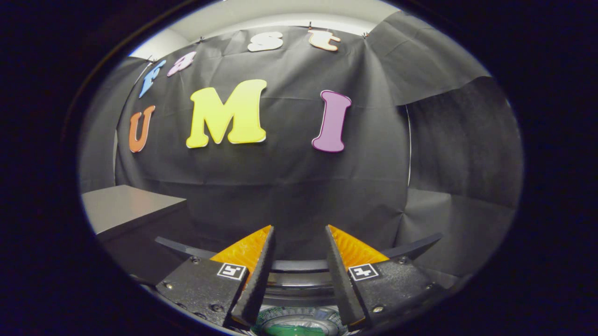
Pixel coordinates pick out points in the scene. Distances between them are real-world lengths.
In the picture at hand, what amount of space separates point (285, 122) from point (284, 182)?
0.899ft

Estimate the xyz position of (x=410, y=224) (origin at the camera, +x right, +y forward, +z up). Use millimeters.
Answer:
(458, 475, -265)

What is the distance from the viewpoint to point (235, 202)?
1.897ft

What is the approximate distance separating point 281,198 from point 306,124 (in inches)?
14.10

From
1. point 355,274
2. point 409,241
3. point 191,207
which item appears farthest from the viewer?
point 191,207

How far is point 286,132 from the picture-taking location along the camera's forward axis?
0.562 metres

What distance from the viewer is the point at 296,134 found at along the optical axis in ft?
1.875

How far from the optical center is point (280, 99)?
53.0 cm

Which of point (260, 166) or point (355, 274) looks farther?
point (260, 166)

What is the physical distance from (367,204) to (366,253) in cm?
59.5

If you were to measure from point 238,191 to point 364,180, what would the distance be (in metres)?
0.540

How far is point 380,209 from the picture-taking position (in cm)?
58.3

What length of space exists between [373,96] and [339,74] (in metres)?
0.196

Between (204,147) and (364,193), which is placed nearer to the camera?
(204,147)

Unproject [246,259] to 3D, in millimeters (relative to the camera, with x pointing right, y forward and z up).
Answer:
(-39, 81, -71)

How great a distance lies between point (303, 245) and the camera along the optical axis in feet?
2.206

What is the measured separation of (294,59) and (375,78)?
405 mm

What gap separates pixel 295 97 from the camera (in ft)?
1.770

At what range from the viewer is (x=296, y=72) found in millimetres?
521

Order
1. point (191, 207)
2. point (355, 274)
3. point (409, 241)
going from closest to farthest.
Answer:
1. point (355, 274)
2. point (409, 241)
3. point (191, 207)

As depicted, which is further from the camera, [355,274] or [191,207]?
[191,207]

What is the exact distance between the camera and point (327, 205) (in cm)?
65.4

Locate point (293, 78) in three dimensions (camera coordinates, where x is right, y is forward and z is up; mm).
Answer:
(-41, 524, 444)
